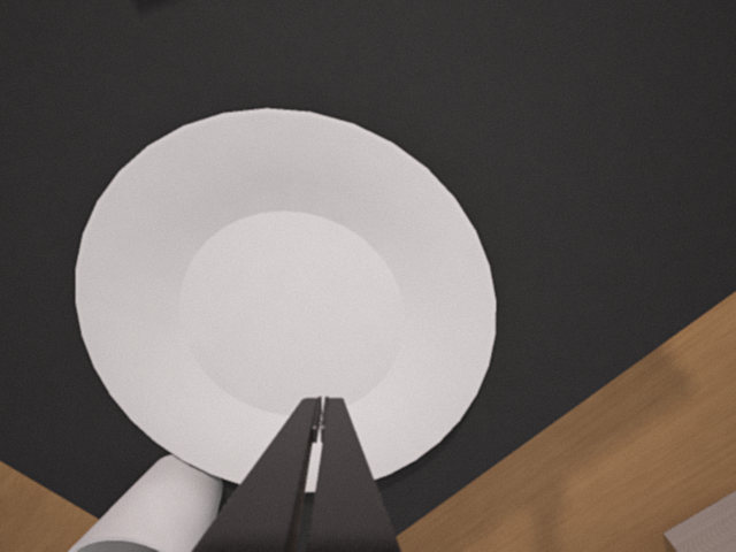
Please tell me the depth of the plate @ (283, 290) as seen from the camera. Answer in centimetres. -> 24.2 cm
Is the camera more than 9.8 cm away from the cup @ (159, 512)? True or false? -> true
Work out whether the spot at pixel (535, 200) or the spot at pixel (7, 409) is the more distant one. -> the spot at pixel (7, 409)
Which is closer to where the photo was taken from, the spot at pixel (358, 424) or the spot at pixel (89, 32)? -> the spot at pixel (89, 32)
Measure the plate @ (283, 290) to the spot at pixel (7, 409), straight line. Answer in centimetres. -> 24.0 cm
